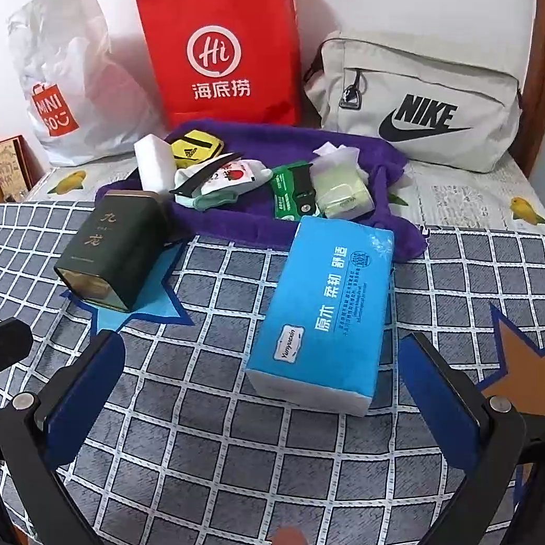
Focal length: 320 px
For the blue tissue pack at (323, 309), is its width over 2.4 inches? yes
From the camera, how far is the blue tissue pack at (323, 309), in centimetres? 22.1
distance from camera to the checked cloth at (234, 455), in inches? 8.0
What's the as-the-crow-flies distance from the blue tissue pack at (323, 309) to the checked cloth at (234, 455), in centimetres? 13.1
